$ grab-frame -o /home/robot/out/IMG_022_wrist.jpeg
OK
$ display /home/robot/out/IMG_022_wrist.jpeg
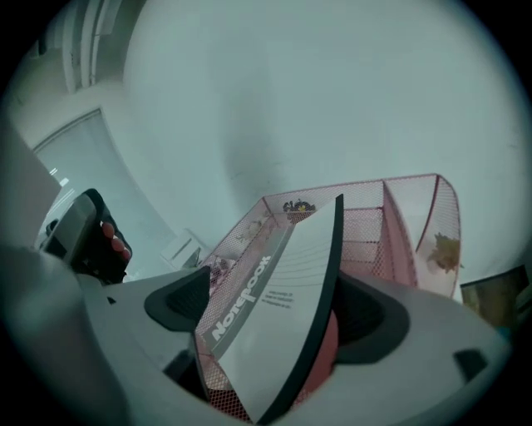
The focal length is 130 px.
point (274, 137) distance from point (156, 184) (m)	1.058
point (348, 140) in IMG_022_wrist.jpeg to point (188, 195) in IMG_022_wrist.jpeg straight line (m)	0.847
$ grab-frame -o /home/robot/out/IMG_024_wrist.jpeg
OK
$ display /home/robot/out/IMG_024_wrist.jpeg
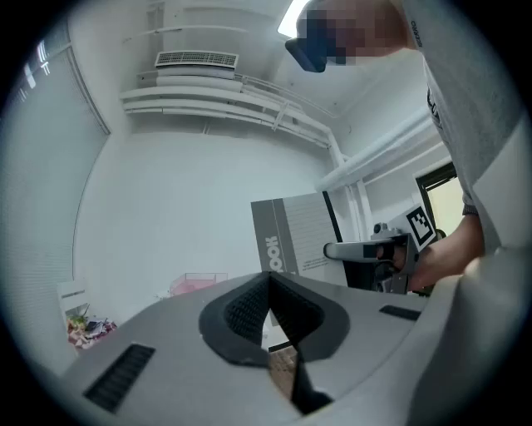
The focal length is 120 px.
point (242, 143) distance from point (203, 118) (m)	0.634
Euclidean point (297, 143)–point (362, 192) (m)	1.273
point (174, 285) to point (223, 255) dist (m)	0.534
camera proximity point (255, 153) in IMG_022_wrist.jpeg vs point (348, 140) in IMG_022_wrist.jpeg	point (348, 140) in IMG_022_wrist.jpeg
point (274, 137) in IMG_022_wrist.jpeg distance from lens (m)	0.365
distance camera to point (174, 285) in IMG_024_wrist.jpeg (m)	0.542
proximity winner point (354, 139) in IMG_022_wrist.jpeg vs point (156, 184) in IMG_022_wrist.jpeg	point (354, 139) in IMG_022_wrist.jpeg
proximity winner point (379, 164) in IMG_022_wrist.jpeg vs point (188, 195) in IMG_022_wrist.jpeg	point (379, 164) in IMG_022_wrist.jpeg
